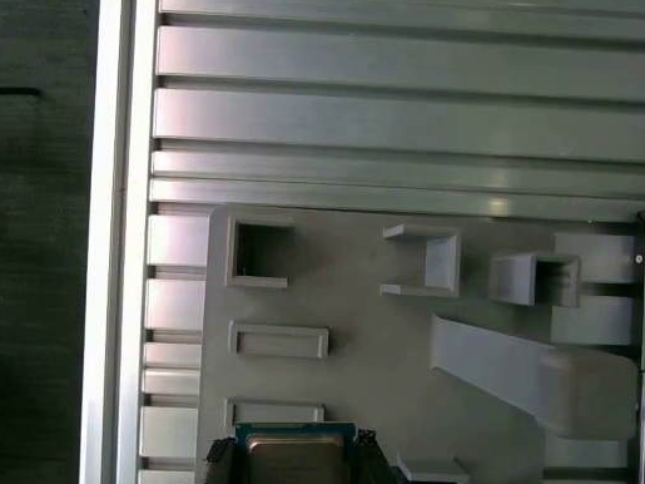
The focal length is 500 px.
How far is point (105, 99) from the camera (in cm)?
30.8
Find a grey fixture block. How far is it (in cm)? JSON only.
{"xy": [535, 277], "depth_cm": 29.7}
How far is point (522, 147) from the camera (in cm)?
31.6
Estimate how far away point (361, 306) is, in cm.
30.6
